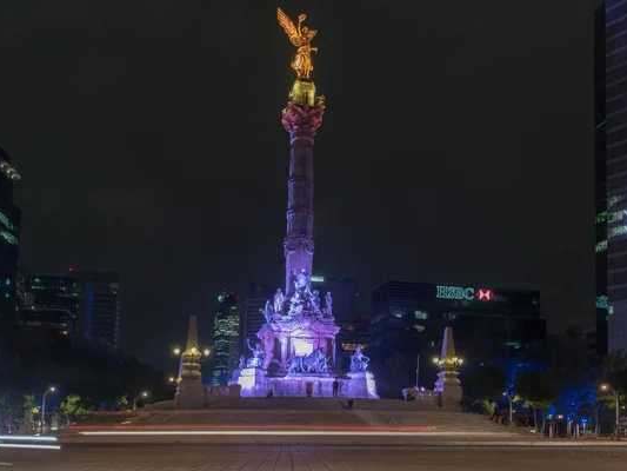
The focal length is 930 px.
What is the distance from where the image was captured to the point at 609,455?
37959mm

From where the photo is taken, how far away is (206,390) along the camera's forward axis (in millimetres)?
70776

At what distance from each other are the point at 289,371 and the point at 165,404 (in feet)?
42.2

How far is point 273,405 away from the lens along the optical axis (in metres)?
65.4

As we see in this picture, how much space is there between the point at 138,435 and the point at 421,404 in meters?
26.3

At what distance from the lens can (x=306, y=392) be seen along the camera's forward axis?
76.6 m

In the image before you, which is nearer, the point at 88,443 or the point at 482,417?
the point at 88,443

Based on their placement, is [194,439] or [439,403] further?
[439,403]

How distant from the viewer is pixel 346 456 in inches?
1346

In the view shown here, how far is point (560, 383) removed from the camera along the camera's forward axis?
79.8 metres

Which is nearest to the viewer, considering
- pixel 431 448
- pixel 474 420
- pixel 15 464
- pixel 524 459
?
pixel 15 464

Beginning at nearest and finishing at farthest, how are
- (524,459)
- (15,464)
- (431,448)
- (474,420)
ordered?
(15,464)
(524,459)
(431,448)
(474,420)

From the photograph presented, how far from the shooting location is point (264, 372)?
3082 inches

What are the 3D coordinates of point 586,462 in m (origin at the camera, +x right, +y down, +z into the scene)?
(9.67, 8.03, 33.04)

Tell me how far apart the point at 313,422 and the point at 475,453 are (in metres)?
19.7

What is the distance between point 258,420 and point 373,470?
28571mm

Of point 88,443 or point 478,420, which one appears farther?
point 478,420

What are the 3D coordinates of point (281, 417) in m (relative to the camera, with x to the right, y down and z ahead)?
(-1.92, 10.99, 56.24)

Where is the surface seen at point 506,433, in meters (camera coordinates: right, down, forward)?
(11.11, 11.42, 53.67)

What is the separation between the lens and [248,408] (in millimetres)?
64042

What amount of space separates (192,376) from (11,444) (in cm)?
2944

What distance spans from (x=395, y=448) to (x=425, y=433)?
1097 centimetres

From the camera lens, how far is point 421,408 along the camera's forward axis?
215 ft
